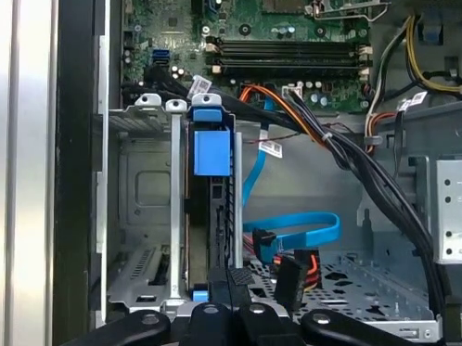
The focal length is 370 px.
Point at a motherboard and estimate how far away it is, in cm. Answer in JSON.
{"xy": [237, 2], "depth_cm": 36.4}
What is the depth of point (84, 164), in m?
0.20
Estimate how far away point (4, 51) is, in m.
0.37
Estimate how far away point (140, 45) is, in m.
0.36
